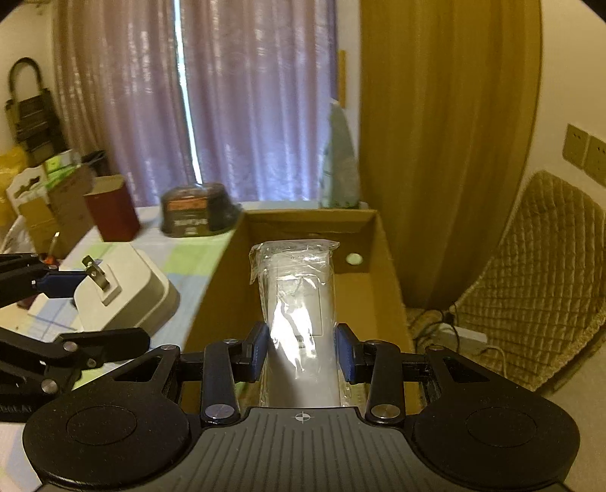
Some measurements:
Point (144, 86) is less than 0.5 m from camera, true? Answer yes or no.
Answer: no
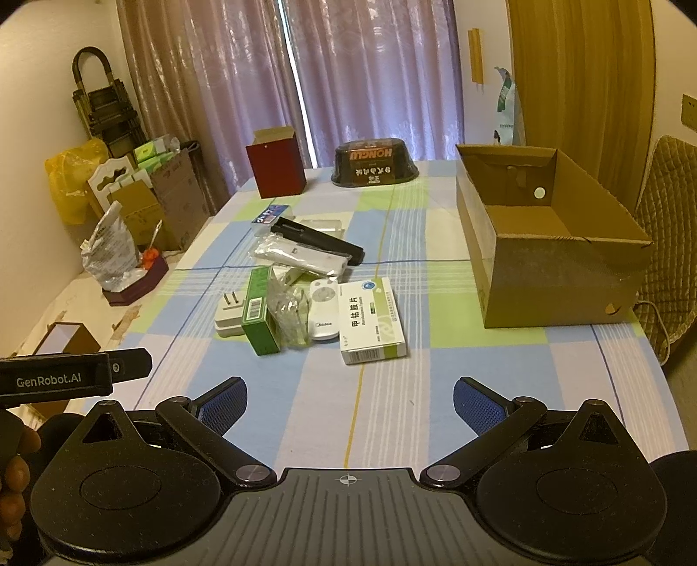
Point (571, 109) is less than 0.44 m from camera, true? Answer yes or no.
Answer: no
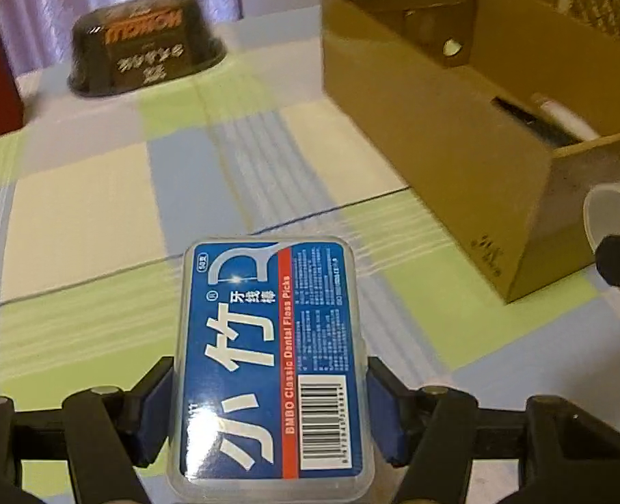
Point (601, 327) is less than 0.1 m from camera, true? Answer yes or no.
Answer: no
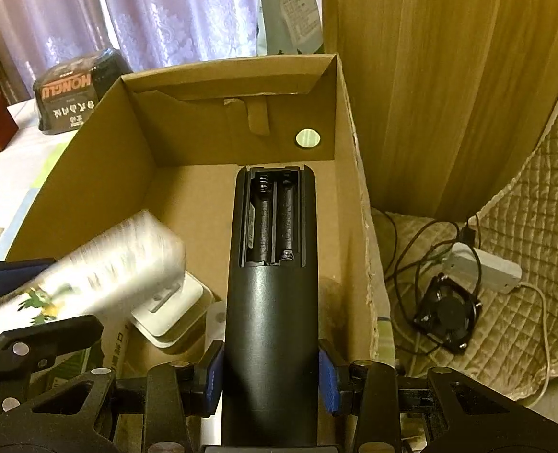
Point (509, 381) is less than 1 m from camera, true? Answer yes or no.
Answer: yes
